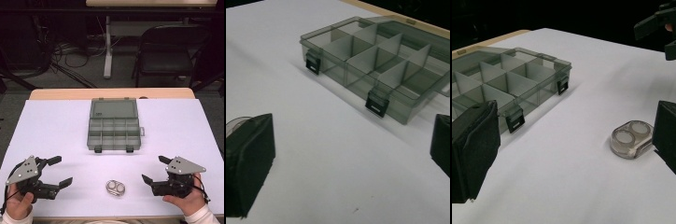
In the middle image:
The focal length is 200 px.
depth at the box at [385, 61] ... 28.8 cm
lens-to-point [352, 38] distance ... 31.0 cm
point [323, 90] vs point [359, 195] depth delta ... 10.0 cm
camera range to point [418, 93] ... 27.3 cm
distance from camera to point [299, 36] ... 38.9 cm
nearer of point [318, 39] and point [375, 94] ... point [375, 94]
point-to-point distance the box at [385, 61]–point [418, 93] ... 6.5 cm
